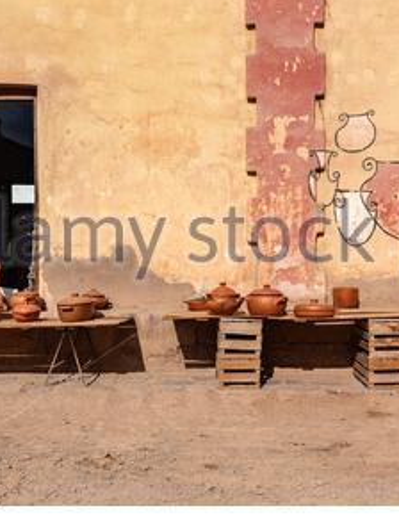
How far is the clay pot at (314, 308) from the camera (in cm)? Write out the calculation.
Edge pixels: (293, 312), (334, 308)
Real size: about 34.0 cm
Apparent size = sqrt((334 - 293)^2 + (312 - 308)^2) = 41 px
Focal length: about 700 px
Depth = focal length * real size / apparent size = 700 * 34.0 / 41 = 580.5 cm
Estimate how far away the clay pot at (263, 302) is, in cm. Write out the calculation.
Edge pixels: (245, 300), (288, 300)
Real size: about 34.8 cm
Apparent size = 288 - 245 = 43 px
Depth = focal length * real size / apparent size = 700 * 34.8 / 43 = 566.5 cm
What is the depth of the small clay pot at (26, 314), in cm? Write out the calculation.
Edge pixels: (11, 313), (41, 312)
Real size: about 24.4 cm
Apparent size = sqrt((41 - 11)^2 + (313 - 312)^2) = 30 px
Depth = focal length * real size / apparent size = 700 * 24.4 / 30 = 569.3 cm
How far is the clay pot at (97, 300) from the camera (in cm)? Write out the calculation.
Edge pixels: (87, 289), (108, 309)
Real size: about 25.6 cm
Apparent size = sqrt((108 - 87)^2 + (309 - 289)^2) = 29 px
Depth = focal length * real size / apparent size = 700 * 25.6 / 29 = 617.9 cm
